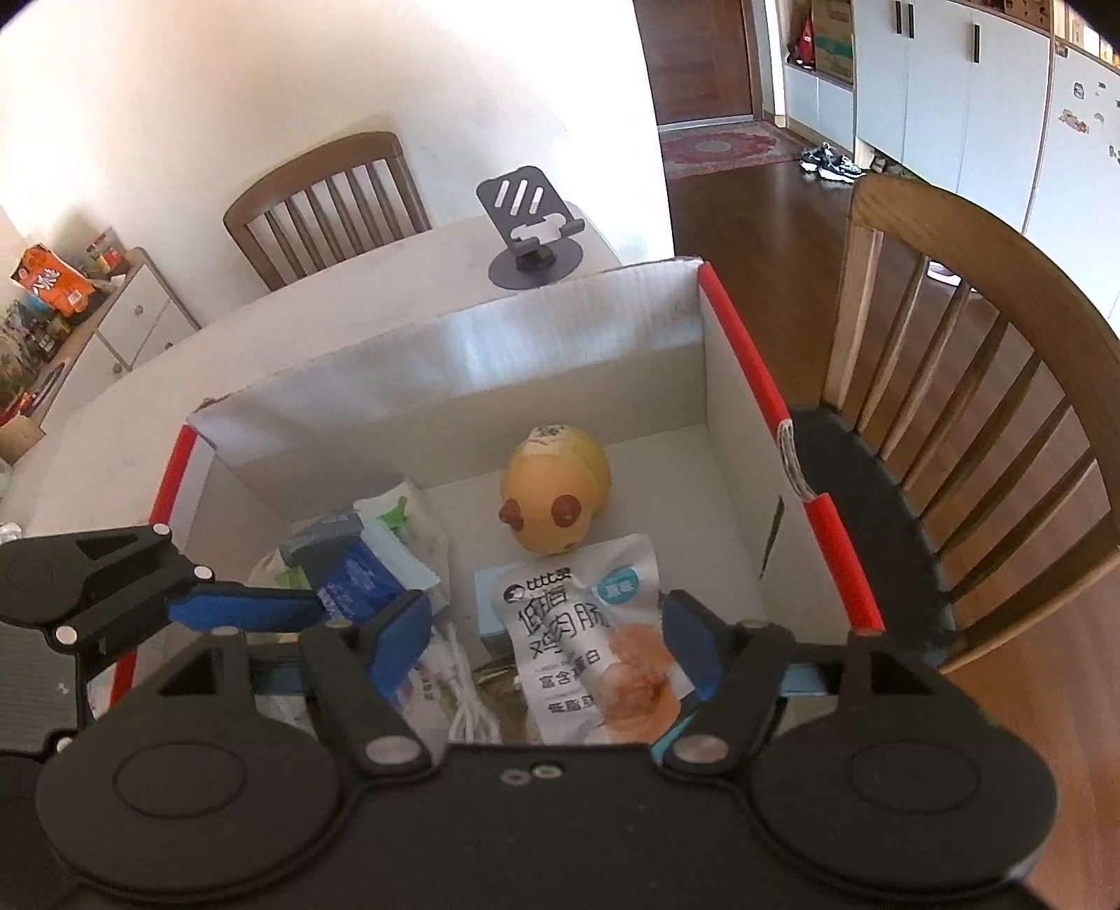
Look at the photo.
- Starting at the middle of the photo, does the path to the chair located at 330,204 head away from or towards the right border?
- Away from.
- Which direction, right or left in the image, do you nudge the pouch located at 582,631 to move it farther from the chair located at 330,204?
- Right.
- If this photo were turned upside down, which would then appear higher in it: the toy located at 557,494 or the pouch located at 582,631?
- The pouch.
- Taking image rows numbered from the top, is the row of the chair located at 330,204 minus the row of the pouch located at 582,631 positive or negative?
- Negative.
